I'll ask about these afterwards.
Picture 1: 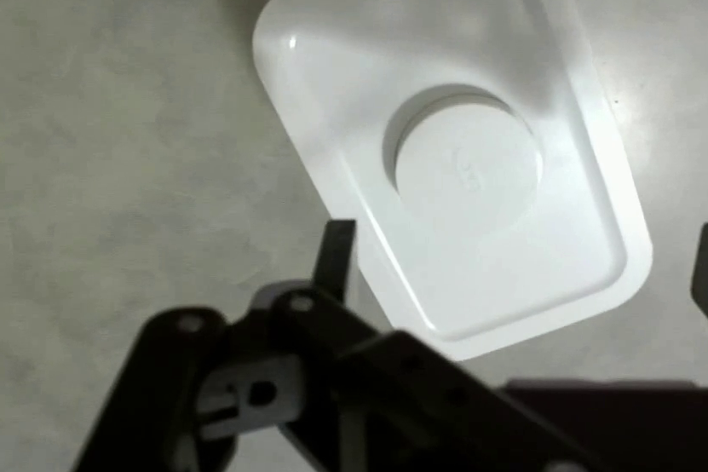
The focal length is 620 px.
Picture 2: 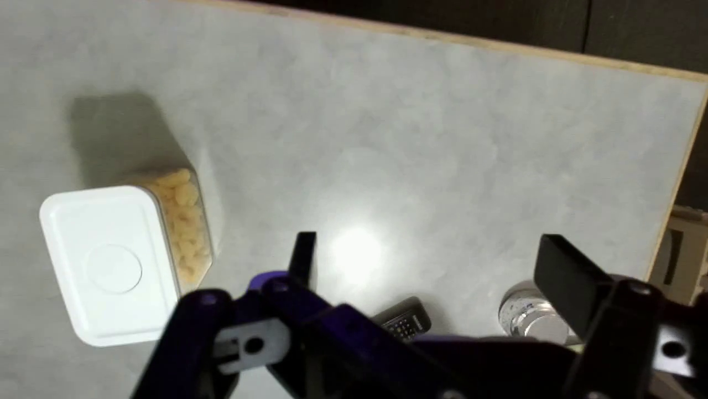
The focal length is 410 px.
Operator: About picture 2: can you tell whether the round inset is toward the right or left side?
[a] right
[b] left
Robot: [b]
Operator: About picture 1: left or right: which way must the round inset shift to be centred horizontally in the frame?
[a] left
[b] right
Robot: [a]
